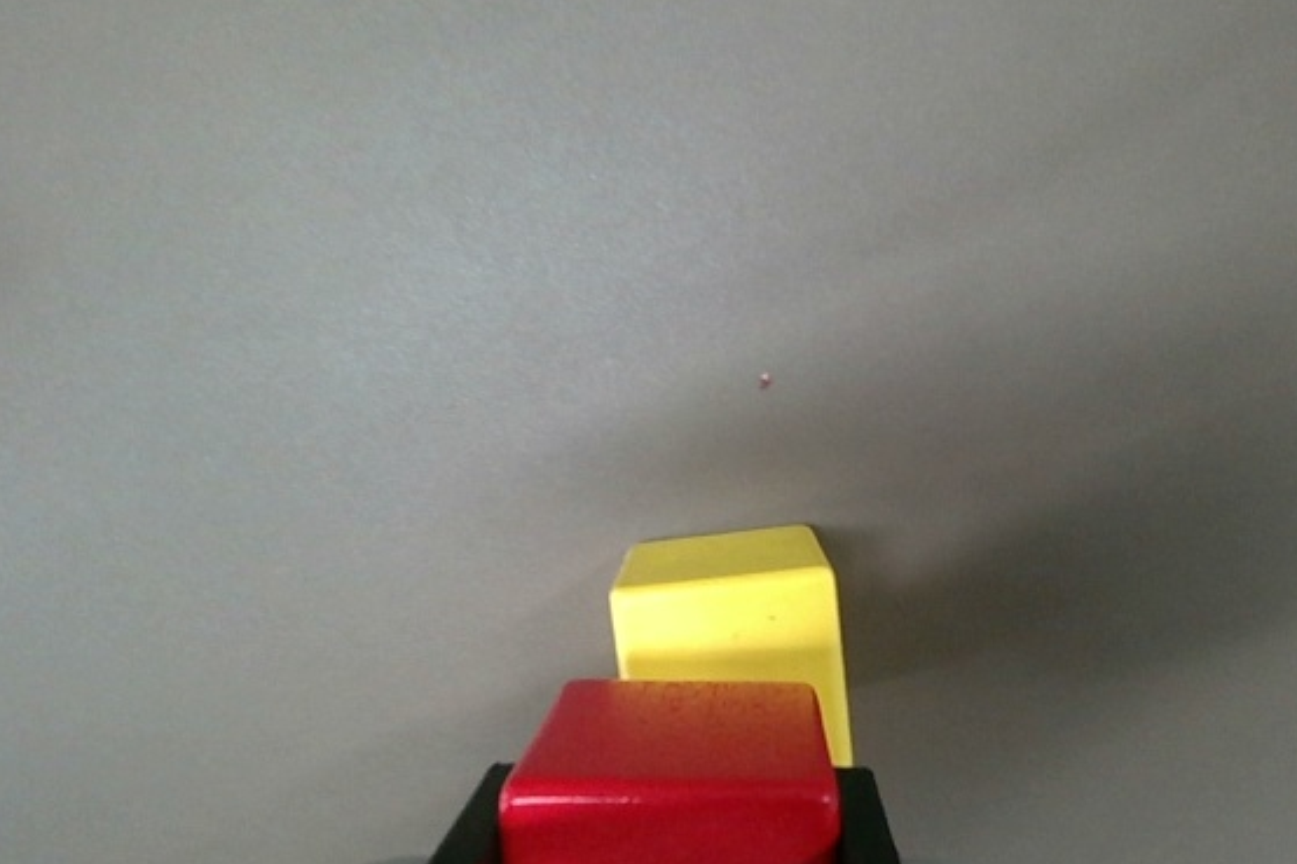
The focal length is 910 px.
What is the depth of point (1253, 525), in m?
0.25
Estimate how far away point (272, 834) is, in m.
0.26
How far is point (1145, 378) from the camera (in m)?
0.24
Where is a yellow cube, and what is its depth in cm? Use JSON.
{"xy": [731, 626], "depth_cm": 19.9}
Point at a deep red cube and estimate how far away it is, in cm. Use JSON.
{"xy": [670, 823], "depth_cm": 13.3}
